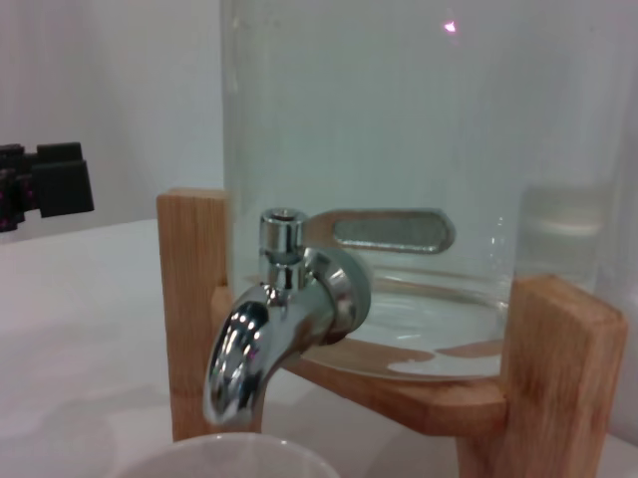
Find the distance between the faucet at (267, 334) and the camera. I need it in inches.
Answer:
6.7 in.
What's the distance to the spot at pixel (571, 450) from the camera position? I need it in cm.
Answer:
17.7 cm.
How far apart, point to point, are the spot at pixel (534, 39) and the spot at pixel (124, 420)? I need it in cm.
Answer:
29.5 cm.
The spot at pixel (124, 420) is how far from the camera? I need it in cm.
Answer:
35.0 cm.
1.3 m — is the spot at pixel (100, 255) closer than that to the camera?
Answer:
Yes.
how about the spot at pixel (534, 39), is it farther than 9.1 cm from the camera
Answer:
Yes.
